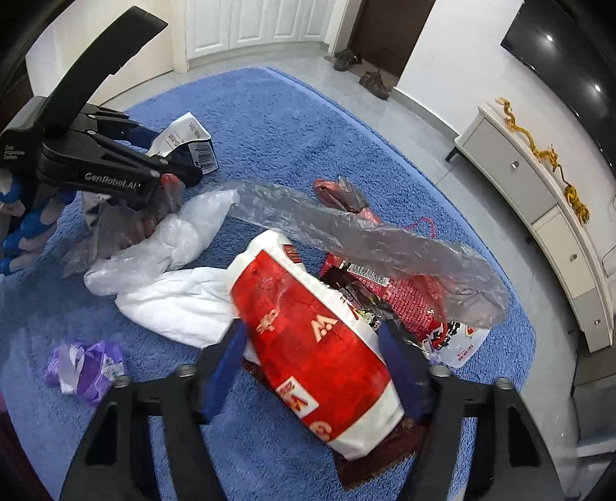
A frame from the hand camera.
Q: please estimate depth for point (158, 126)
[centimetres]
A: I'd estimate 21.3 cm.
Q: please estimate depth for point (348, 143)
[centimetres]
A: I'd estimate 24.5 cm.
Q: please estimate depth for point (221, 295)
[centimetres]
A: I'd estimate 13.0 cm.
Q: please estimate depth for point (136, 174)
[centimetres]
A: I'd estimate 10.1 cm.
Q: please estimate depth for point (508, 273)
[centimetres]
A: I'd estimate 87.8 cm.
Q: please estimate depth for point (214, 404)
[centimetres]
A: I'd estimate 6.3 cm.
